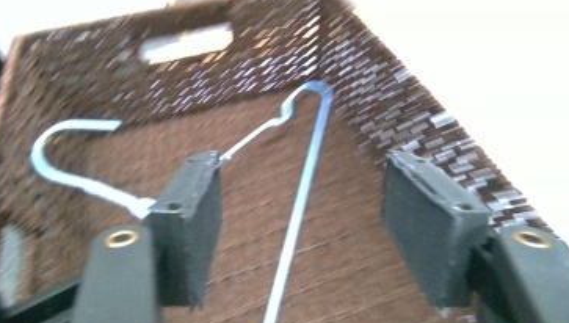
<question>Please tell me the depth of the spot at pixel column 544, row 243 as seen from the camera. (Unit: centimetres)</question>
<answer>6.5 centimetres</answer>
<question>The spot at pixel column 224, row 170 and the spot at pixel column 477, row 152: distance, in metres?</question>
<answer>0.206 metres</answer>
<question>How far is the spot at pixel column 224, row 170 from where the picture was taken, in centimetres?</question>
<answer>31.9 centimetres</answer>
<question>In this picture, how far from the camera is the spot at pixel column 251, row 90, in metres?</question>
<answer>0.367 metres</answer>
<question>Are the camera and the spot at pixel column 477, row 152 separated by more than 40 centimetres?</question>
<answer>Nope</answer>
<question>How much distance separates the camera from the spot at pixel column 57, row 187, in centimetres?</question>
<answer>25.6 centimetres</answer>
